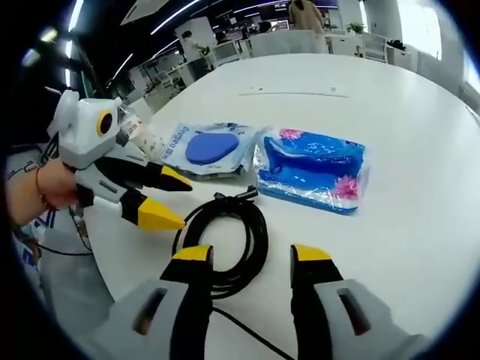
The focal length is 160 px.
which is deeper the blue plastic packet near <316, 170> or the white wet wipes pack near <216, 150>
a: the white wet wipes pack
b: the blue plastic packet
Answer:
a
